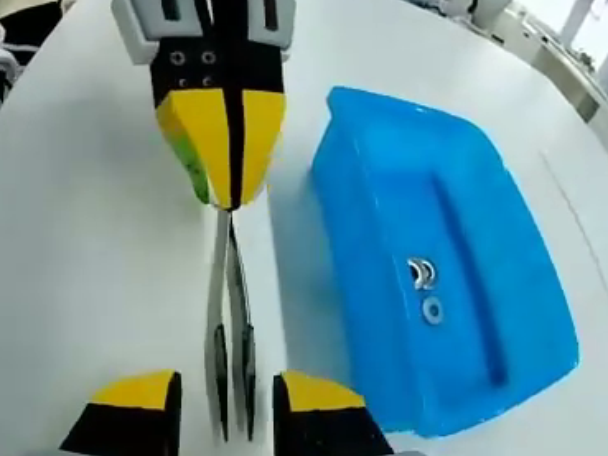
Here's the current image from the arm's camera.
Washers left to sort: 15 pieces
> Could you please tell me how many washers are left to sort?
There are 15 pieces left to sort.
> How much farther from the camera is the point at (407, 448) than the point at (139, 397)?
about 0.055m
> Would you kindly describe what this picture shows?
A gripper with yellow and black parts holds a pair of tweezers above a white surface, beside a blue container with a few small ring-shaped metal pieces in it.
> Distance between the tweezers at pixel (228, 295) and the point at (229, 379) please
about 0.038m
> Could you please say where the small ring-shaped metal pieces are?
They are inside the blue container.
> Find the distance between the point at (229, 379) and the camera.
about 0.129m
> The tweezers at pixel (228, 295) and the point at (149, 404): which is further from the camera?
the tweezers at pixel (228, 295)
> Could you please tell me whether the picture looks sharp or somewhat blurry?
Somewhat blurry.
